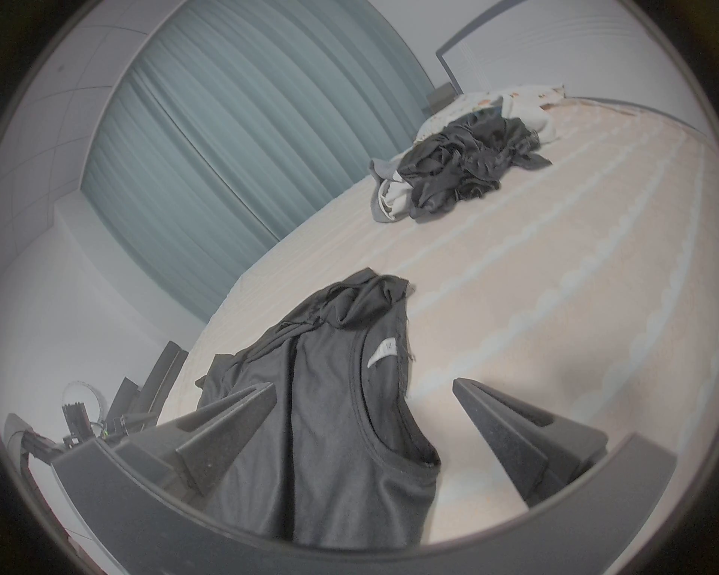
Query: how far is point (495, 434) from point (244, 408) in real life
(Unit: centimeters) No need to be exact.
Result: 10 centimeters
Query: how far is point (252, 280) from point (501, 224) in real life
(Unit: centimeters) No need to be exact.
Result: 101 centimeters
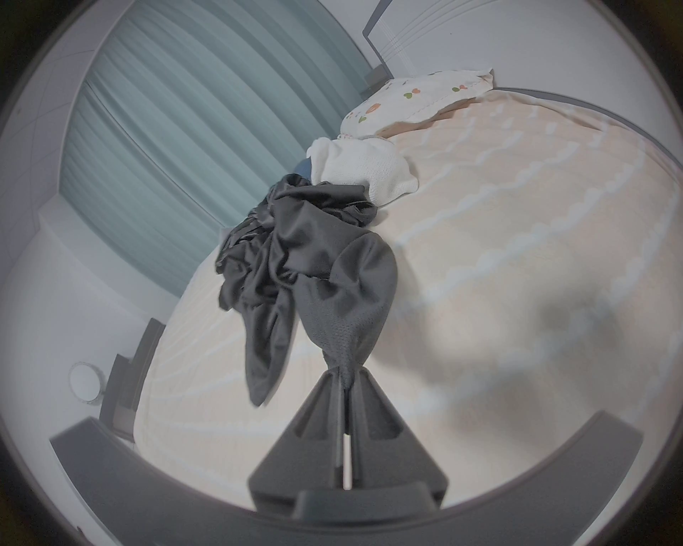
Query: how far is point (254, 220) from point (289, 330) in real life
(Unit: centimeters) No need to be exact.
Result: 23 centimeters
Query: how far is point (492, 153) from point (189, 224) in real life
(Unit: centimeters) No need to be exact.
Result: 213 centimeters
